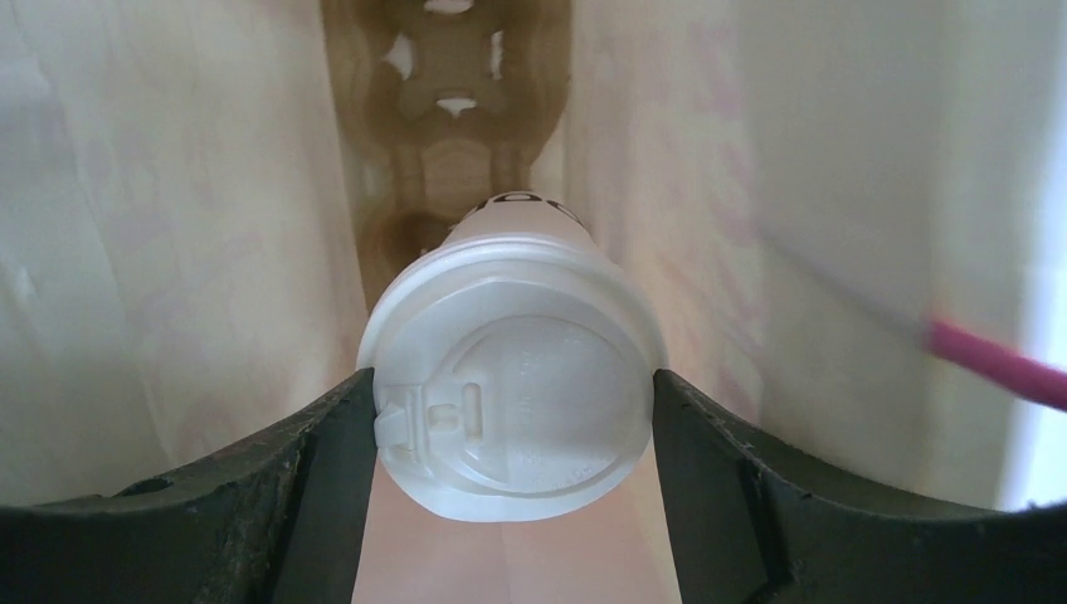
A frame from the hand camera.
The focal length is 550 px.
Exceeds 3 cm in width: the white lid? (yes/no) yes
